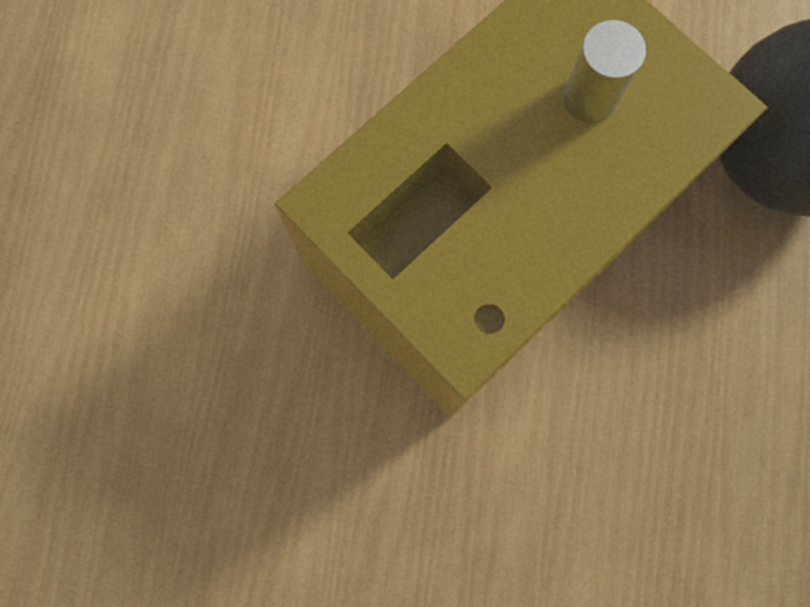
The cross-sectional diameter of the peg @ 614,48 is 1.6 cm.
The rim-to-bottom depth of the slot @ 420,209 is 2.0 cm.
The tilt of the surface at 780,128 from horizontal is 50 degrees.
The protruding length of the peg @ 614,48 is 2.9 cm.
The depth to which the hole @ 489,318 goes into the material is 0.4 cm.
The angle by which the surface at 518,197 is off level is 0 degrees.
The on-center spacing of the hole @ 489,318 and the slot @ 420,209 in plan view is 3.7 cm.
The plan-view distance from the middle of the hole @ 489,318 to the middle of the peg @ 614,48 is 7.3 cm.
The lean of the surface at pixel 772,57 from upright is 39 degrees.
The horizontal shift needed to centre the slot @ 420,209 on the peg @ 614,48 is 6.1 cm.
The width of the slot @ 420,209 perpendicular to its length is 1.9 cm.
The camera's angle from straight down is 12 degrees.
